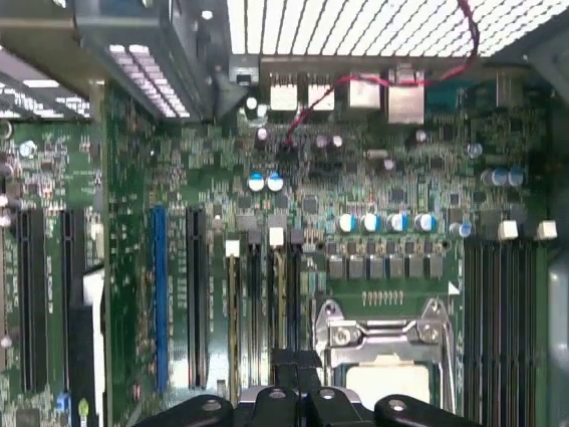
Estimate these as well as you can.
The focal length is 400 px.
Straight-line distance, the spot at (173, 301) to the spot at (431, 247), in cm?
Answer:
13.7 centimetres
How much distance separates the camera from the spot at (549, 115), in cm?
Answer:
21.6 centimetres
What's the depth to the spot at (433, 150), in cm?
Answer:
21.2 centimetres
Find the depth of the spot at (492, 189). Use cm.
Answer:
21.5 centimetres
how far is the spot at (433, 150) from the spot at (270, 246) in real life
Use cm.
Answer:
9.9 centimetres
